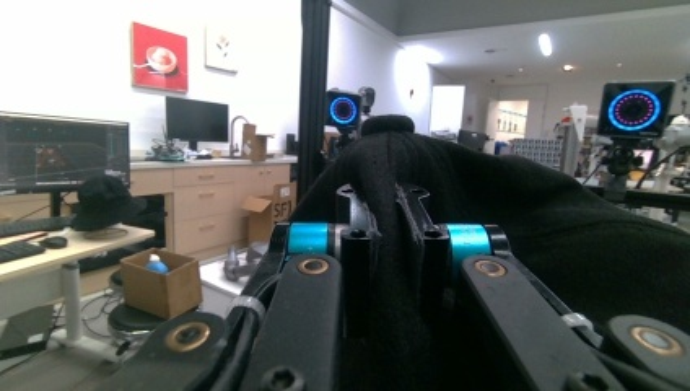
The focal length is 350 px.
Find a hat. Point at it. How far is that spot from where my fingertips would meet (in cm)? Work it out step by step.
Where the fingertips would meet: at (377, 215), depth ≈ 11.2 cm
Hat: at (108, 206), depth ≈ 138.4 cm
Forward = object depth − fingertip depth = 138.4 − 11.2 = 127.2 cm
Right of the fingertips ≈ -94.1 cm
Down from the fingertips ≈ 4.1 cm
Straight-line distance = √(forward² + right² + down²) = √(127.2² + (-94.1)² + 4.1²) = 158.3 cm
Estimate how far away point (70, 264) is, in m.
1.606
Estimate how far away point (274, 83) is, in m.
3.962
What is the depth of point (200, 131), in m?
3.171
